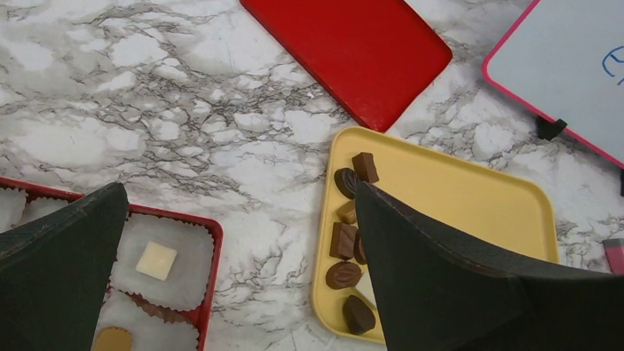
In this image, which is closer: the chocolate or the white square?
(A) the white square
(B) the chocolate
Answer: A
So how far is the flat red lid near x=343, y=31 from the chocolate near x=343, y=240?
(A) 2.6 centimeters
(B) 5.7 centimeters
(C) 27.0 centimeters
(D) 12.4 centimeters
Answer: C
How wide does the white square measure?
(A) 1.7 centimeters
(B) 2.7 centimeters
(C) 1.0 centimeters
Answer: B
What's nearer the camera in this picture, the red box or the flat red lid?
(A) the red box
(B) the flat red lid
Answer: A
